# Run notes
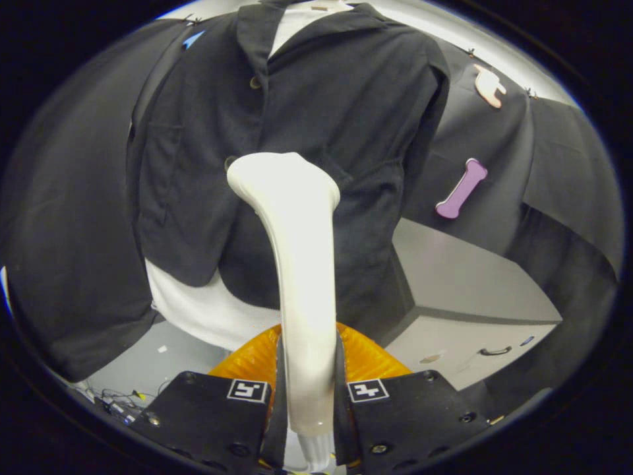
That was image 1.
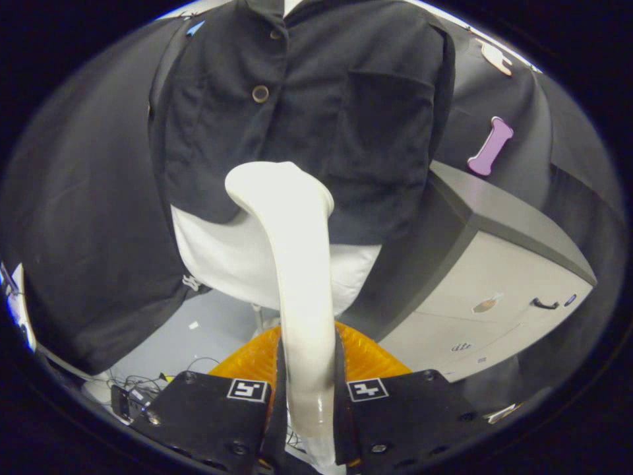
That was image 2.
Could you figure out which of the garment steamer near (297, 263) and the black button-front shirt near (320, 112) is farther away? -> black button-front shirt
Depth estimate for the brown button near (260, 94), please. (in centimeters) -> 16.9
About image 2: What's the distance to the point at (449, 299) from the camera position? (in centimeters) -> 20.9
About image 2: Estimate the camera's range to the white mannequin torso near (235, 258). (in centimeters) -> 29.1
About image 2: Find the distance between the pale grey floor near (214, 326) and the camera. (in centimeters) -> 100.9
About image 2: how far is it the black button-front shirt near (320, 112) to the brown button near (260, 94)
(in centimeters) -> 7.1
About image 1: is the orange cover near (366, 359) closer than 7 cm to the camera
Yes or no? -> no
